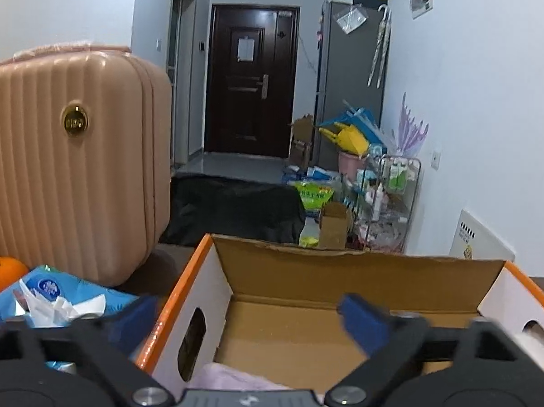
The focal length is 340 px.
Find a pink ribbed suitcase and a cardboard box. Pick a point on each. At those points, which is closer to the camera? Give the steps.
Pink ribbed suitcase: pixel (49, 146), depth ≈ 26.1 cm
Cardboard box: pixel (334, 213), depth ≈ 211.9 cm
Depths: 26.1 < 211.9
Closer to the camera: pink ribbed suitcase
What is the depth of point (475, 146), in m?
1.133
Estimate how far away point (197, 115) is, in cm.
417.0
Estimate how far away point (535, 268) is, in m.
0.714
